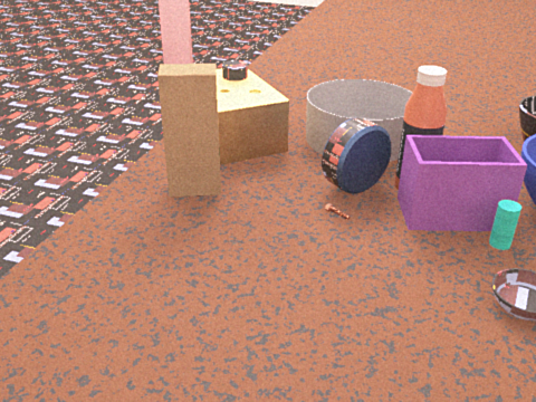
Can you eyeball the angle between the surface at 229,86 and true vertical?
About 87°
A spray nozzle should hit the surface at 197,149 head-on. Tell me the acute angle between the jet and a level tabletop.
About 0°
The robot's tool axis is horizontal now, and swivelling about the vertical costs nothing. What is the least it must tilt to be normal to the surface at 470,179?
About 0°
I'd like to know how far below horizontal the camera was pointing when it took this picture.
About 31°
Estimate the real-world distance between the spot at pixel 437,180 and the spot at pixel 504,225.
About 3.1 inches
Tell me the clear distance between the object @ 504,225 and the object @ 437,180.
About 0.5 inches
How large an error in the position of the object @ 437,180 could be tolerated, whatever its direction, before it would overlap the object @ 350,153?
About 1.1 inches
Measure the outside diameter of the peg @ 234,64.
About 1.4 inches
